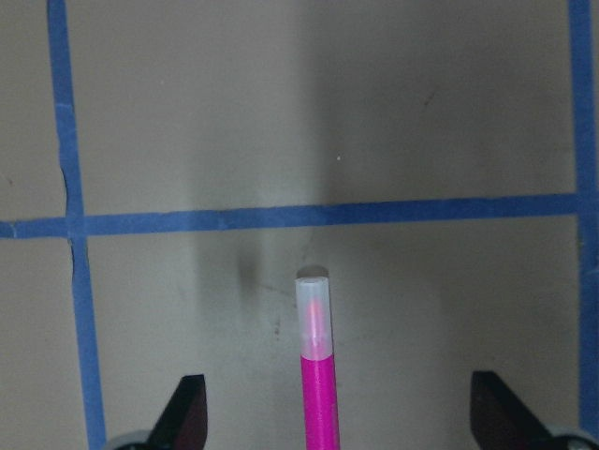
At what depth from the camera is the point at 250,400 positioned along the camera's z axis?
199 mm

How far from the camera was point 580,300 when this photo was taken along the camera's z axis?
18.9 centimetres

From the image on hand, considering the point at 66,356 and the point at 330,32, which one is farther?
the point at 66,356

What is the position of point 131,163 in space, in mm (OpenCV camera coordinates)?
(-76, -27, 192)

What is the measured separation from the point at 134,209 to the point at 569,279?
0.194 meters

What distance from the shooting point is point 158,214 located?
19.3 cm

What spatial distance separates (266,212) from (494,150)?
0.101 metres

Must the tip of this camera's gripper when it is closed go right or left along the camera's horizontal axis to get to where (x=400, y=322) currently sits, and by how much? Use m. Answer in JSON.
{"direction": "right", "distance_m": 0.031}

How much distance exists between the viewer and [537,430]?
0.111m

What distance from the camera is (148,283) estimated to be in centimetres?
19.6

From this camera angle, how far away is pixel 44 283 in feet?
0.652

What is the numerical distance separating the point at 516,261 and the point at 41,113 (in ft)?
0.718

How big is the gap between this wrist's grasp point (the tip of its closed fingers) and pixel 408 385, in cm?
5.2

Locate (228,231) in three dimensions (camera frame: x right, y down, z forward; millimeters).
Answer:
(-33, 3, 192)

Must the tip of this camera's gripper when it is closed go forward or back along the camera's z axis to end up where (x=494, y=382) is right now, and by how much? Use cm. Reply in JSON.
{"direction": "back", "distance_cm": 2.7}

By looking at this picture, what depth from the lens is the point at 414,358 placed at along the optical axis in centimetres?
19.4

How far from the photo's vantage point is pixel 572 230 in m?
0.185

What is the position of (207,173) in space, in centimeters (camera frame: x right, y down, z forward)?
(-4.2, -2.2, 19.1)

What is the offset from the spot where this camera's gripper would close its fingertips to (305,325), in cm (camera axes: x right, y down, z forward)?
(-1.1, -1.7, 1.6)

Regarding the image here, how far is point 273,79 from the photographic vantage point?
18.3cm

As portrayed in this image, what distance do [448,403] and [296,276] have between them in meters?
0.091

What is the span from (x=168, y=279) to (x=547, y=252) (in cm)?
16.7

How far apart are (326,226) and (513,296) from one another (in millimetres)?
87
